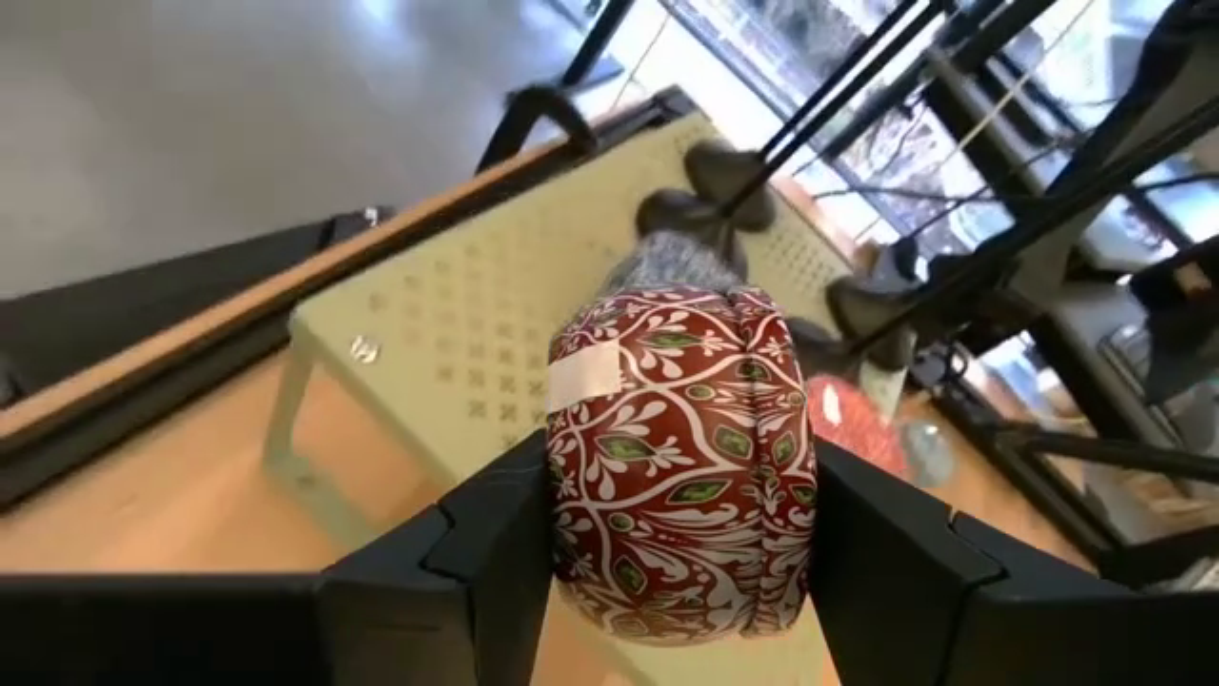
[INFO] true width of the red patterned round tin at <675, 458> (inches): 1.5
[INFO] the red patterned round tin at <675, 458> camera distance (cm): 8.4
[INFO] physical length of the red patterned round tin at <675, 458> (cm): 5.4
